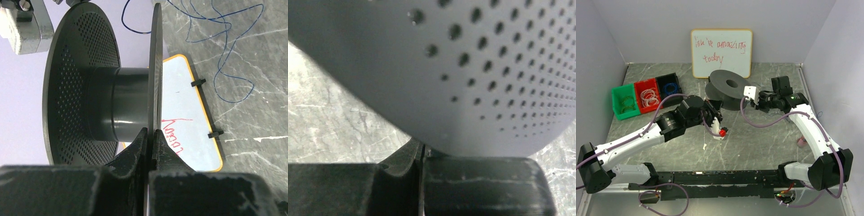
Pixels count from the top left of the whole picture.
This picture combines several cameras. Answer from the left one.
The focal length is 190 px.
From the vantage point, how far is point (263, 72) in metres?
0.34

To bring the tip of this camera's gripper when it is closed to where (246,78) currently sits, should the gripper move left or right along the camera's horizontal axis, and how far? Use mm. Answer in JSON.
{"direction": "right", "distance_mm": 205}

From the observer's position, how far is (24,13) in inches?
4.87

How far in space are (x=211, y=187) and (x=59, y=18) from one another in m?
0.77

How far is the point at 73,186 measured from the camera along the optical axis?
3.3 centimetres

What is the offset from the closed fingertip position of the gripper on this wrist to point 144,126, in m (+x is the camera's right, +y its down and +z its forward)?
(-0.007, -0.003, 0.017)

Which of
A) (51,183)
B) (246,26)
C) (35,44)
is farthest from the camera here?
(246,26)

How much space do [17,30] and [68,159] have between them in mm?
90

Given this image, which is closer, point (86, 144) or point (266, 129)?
point (86, 144)

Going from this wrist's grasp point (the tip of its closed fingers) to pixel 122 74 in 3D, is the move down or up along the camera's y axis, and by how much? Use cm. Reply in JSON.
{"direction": "up", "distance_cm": 4.8}

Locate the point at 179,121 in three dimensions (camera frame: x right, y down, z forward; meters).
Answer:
(0.105, 0.039, 0.560)

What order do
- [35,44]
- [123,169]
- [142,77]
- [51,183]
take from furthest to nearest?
[142,77]
[35,44]
[123,169]
[51,183]

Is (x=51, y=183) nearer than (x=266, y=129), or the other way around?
(x=51, y=183)

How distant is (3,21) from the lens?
5.16 inches

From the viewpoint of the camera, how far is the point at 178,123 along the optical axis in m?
0.56

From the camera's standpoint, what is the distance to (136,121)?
165 millimetres

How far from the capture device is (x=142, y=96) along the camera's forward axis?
0.16m

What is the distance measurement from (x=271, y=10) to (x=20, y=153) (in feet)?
2.37

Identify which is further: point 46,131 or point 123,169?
point 46,131

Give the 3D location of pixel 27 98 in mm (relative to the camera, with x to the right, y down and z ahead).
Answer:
(-365, -30, 641)

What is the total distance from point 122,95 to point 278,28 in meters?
0.29

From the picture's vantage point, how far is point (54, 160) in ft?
0.43

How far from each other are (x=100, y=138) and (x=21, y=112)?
57.0cm

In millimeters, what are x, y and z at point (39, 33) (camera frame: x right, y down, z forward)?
(-70, -50, 136)

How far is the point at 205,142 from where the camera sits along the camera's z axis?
533 millimetres

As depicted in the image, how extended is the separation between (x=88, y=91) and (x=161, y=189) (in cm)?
14.6

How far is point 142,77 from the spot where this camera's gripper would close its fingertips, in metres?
0.05
